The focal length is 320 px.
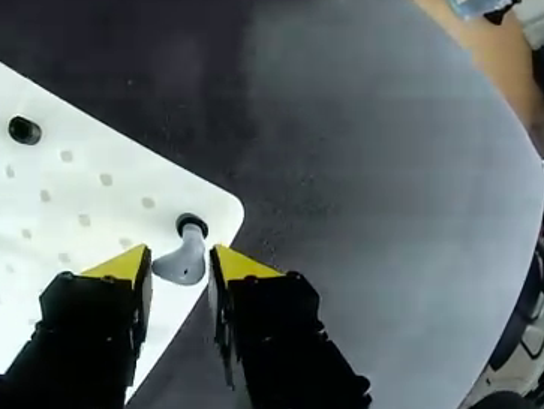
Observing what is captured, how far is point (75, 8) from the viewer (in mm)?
106

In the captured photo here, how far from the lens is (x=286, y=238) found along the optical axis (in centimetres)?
15.5

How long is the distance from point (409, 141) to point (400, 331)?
0.13m

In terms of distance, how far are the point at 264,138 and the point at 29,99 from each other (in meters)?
0.11

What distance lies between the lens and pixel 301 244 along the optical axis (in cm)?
15.9

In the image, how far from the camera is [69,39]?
0.11m

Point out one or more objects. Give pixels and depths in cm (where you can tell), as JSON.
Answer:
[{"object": "pale earbud", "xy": [173, 262]}, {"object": "black peg", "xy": [26, 131], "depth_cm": 9.3}]

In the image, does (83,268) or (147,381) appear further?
(147,381)

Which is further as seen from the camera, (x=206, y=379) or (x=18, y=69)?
(x=206, y=379)

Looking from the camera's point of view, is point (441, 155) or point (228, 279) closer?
point (228, 279)

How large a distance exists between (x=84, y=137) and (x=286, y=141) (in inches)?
3.62

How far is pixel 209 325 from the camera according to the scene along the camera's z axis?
14.6 centimetres

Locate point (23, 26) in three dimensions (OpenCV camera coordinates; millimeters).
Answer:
(-114, -81, 97)

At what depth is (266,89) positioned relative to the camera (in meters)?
0.14

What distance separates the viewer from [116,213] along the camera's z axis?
12.0 cm

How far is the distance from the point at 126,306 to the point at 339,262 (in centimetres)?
11.9

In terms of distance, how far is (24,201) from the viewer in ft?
0.34

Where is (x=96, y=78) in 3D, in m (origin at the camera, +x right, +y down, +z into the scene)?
(-0.075, -0.054, 0.115)
